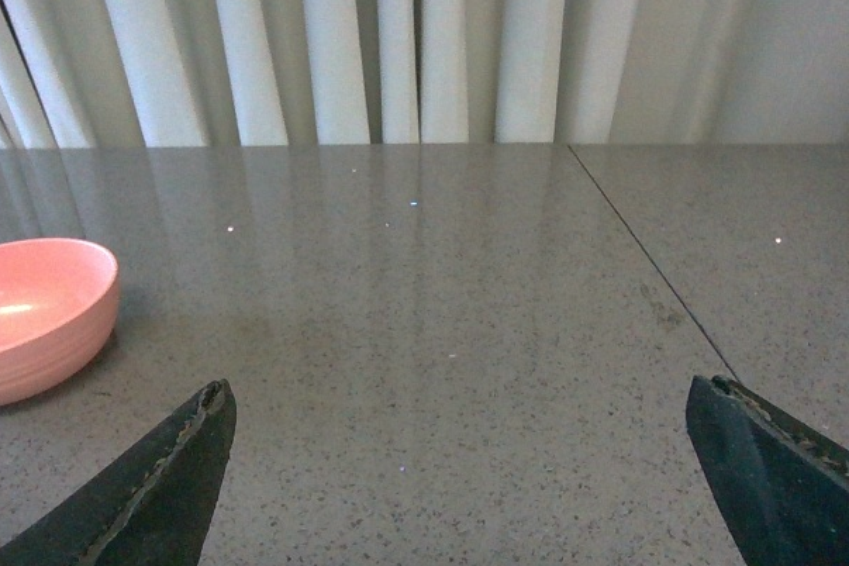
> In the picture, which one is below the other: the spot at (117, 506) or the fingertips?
the spot at (117, 506)
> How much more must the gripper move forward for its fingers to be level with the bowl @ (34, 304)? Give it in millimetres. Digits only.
240
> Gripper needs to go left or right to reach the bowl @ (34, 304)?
left
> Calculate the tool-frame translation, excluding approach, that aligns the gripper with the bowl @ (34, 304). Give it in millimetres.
left by 259, down by 144
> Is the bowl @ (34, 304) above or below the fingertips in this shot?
above
